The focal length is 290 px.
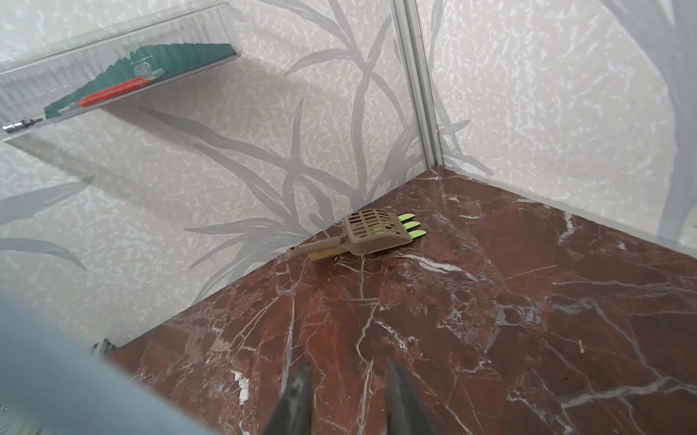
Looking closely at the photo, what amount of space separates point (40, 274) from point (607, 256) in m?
0.793

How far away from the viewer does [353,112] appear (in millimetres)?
569

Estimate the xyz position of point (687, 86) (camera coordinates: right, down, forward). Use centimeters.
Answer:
(32.0, -11.6, 27.2)

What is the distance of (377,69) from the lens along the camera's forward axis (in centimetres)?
55.7

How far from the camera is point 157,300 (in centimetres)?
54.6

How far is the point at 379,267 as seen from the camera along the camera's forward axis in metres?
0.441

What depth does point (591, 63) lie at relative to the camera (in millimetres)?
329

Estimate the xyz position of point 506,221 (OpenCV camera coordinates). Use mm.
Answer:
(231, 5, 427)

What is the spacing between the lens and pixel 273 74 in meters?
0.493

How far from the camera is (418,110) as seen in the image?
590 millimetres

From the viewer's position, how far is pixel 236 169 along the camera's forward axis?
1.712 feet

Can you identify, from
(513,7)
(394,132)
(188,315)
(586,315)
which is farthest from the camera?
(394,132)

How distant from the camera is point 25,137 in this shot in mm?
399

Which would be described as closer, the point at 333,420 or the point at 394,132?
the point at 333,420

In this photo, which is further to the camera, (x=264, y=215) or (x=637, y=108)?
(x=264, y=215)

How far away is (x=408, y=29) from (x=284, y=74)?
23.9 cm

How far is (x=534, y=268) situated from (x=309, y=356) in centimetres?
28.6

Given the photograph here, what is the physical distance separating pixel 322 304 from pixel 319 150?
0.282m

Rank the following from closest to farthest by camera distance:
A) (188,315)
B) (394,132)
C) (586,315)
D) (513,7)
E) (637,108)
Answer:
(586,315)
(637,108)
(513,7)
(188,315)
(394,132)

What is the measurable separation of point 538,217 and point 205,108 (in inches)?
20.96

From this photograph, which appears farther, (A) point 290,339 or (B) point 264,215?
(B) point 264,215

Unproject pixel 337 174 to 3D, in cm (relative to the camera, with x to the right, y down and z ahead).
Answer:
(-2.3, -8.4, 60.1)

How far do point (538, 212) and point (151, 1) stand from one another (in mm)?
617
